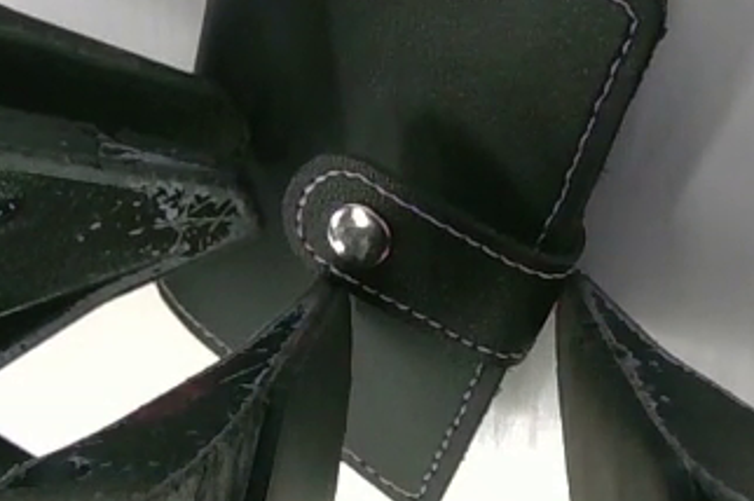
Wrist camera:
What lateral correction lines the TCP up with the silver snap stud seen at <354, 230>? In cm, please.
1.4 cm to the left, roughly.
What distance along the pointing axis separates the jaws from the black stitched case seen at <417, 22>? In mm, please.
22 mm forward.
